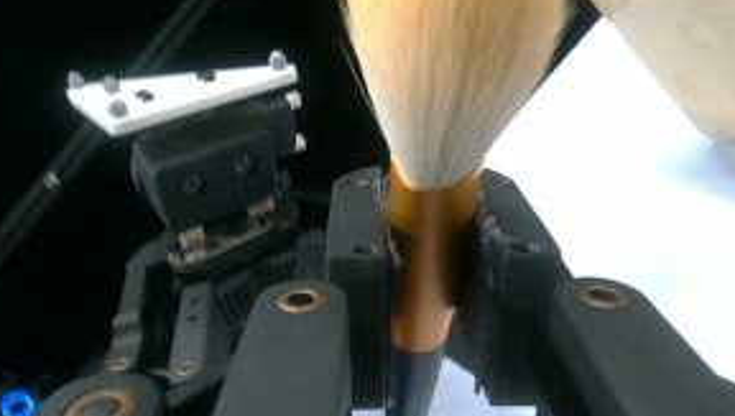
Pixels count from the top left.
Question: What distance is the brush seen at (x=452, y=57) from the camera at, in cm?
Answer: approx. 7.1 centimetres

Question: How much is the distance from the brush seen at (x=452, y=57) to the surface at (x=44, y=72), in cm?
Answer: approx. 112.7 centimetres

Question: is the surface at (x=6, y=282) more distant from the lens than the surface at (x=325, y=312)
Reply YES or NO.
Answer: YES

